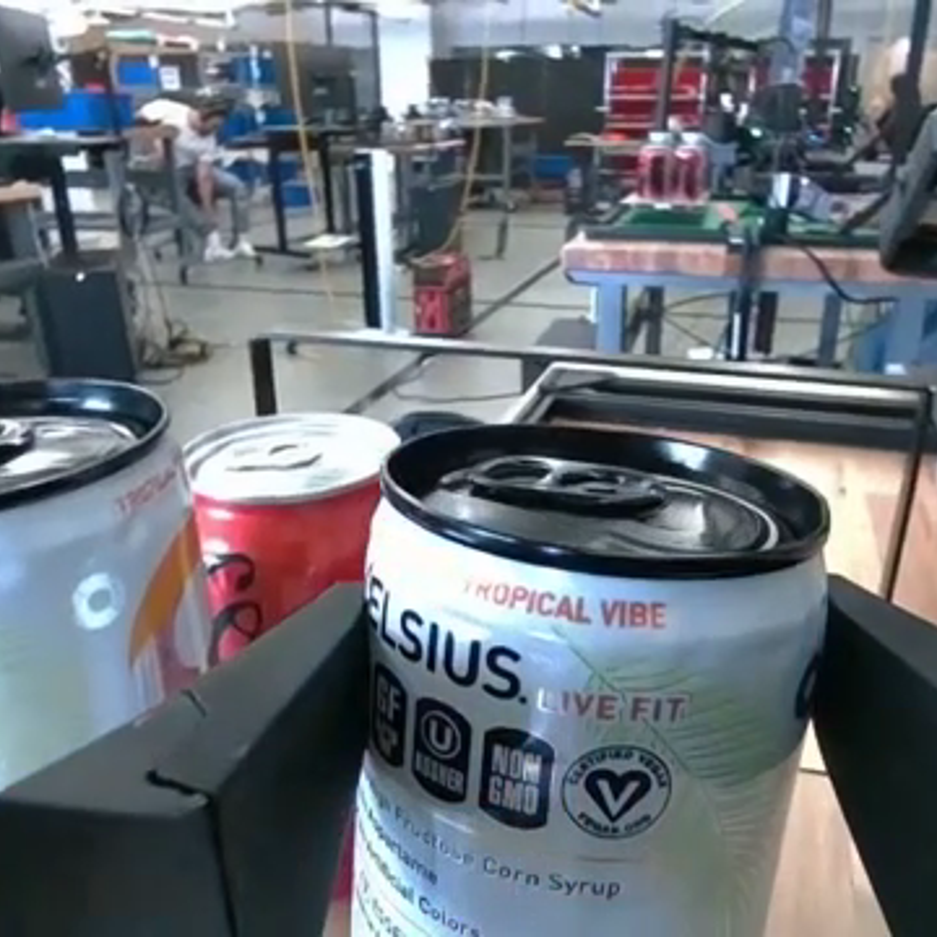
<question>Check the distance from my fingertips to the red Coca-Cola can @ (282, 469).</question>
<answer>4.3 in</answer>
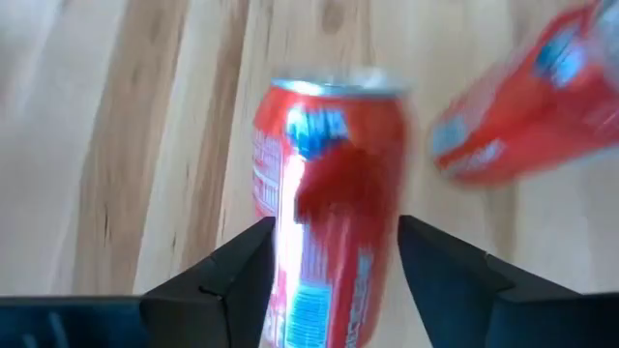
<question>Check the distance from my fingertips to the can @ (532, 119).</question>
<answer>4.0 in</answer>
